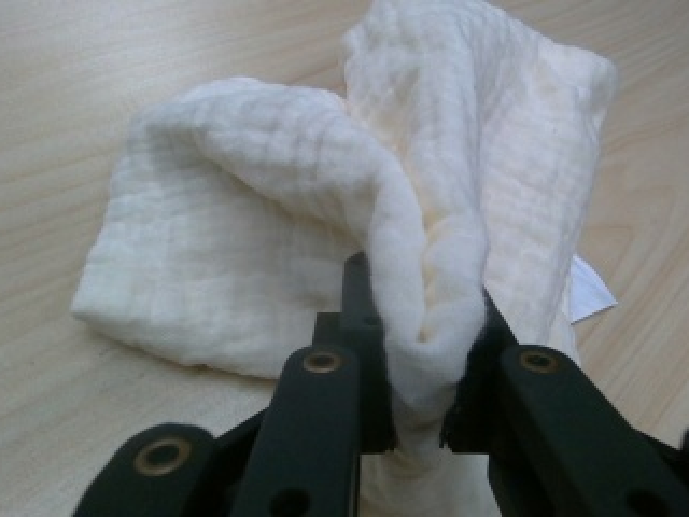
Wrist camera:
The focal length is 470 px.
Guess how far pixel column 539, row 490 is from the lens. 60 millimetres
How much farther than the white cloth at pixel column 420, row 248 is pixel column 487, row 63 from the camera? 41 millimetres
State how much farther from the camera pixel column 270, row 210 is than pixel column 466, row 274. 27 millimetres
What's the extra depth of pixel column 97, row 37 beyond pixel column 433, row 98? 80 millimetres
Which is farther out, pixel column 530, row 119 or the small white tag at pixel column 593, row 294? the small white tag at pixel column 593, row 294
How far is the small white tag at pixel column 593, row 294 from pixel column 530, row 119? 67 millimetres
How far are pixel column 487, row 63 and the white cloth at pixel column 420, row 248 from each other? 71 millimetres
